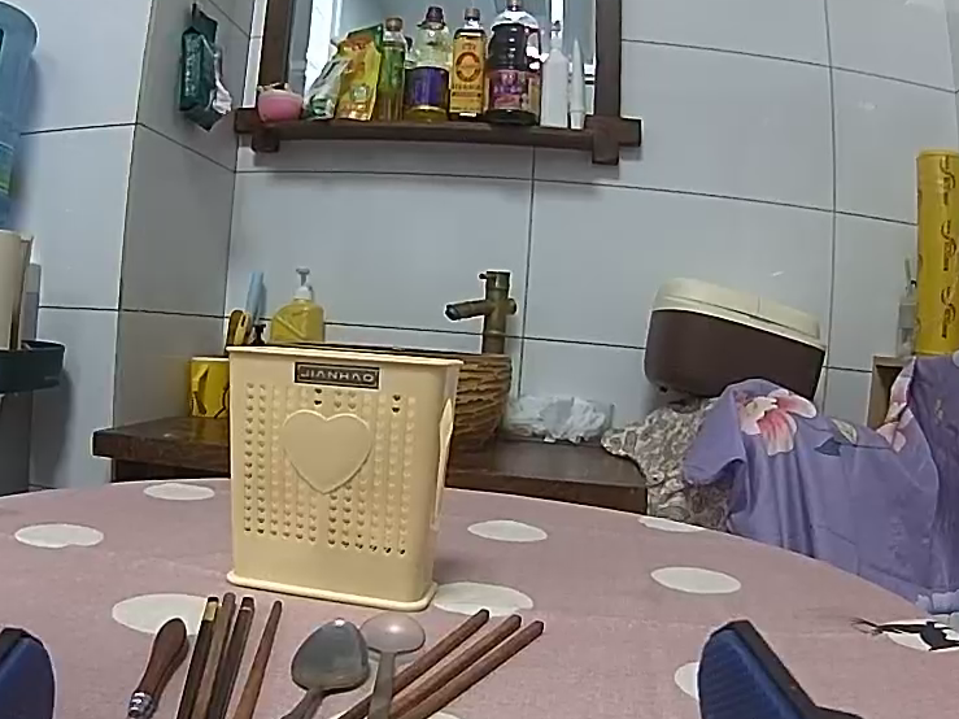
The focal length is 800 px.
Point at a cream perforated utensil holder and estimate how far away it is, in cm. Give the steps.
Pixel: (341, 440)
Edge pixels: (231, 463), (442, 486)
Span in pixels = sqrt((442 - 231)**2 + (486 - 463)**2) = 212 px
Real span ~ 13.5 cm
Depth = focal length * real span / span in pixels = 800 * 13.5 / 212 = 50.9 cm
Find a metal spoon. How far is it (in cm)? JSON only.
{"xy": [334, 652], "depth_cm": 37.6}
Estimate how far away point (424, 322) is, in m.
1.496
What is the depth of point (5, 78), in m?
1.072
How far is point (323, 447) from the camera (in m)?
0.486
